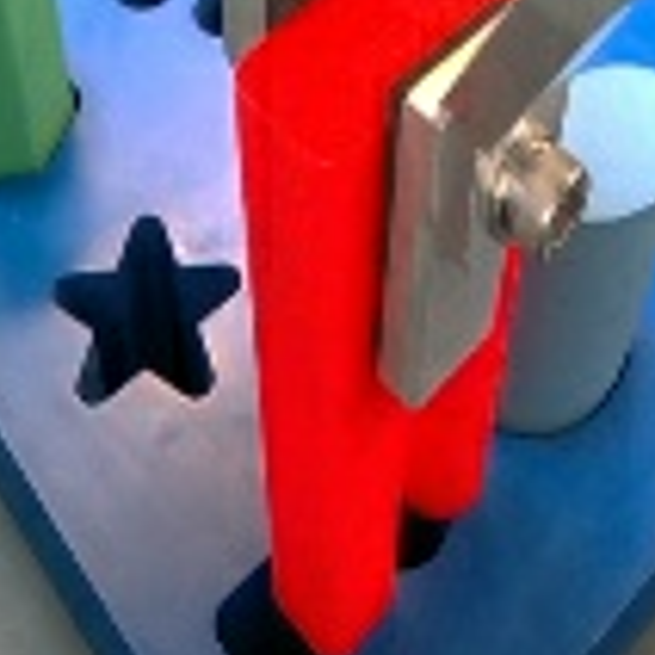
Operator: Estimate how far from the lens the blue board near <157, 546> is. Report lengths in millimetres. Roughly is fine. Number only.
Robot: 205
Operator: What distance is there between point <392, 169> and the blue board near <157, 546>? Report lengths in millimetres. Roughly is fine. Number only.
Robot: 98
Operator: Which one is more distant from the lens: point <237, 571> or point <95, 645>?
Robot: point <95, 645>
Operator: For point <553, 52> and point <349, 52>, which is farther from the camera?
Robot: point <349, 52>
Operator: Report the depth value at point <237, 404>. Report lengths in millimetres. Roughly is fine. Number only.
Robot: 223
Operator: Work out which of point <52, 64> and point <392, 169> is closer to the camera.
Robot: point <392, 169>
